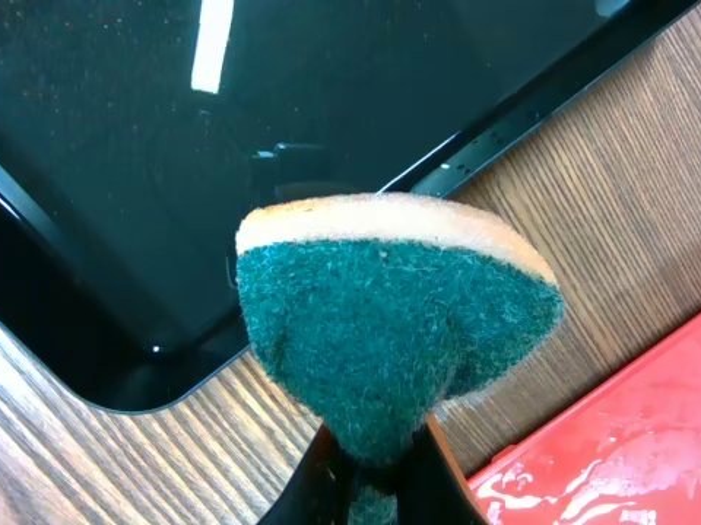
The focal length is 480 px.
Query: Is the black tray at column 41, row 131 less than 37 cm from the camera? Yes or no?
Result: Yes.
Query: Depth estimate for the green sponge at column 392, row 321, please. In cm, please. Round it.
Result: 7 cm.
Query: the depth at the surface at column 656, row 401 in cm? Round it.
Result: 22 cm.
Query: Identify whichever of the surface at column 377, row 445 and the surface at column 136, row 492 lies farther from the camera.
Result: The surface at column 136, row 492.
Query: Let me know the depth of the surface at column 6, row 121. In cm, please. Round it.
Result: 17 cm.
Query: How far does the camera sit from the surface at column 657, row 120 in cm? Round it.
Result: 20 cm.
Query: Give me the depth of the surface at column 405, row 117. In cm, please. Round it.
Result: 19 cm.
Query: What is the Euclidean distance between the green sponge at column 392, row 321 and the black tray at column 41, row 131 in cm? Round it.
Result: 17 cm.
